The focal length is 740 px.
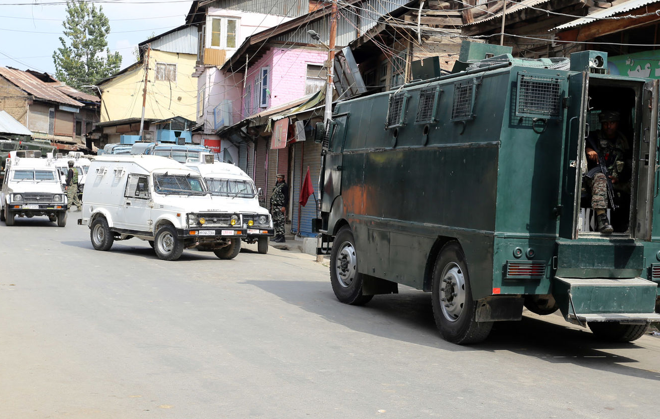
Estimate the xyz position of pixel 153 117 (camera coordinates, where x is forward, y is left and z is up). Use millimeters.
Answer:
(56040, 13337, 6933)

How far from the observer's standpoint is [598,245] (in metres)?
7.74

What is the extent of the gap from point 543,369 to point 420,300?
519 centimetres

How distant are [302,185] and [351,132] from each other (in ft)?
51.8

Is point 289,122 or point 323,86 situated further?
point 323,86

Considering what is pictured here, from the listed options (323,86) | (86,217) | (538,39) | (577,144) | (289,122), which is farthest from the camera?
(323,86)

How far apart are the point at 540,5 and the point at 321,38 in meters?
19.5

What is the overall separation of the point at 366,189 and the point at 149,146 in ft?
63.4

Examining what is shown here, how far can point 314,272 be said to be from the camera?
1581cm

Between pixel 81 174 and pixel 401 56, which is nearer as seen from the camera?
pixel 401 56

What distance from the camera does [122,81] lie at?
60582 mm

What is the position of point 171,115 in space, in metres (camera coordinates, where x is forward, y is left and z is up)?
(55.94, 12.00, 7.11)

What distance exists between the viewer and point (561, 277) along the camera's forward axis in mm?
7681

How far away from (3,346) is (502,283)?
16.9 feet

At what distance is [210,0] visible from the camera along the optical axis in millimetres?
42012

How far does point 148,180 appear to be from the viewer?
55.9 ft

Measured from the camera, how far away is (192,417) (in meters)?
5.38

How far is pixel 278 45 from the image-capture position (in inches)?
1299

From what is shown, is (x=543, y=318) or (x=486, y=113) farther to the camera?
(x=543, y=318)

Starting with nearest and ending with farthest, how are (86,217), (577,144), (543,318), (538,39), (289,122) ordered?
1. (577,144)
2. (543,318)
3. (538,39)
4. (86,217)
5. (289,122)

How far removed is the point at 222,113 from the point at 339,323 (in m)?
32.8

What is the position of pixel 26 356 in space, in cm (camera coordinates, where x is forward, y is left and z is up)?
(724, 293, -143)

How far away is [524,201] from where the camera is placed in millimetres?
7677
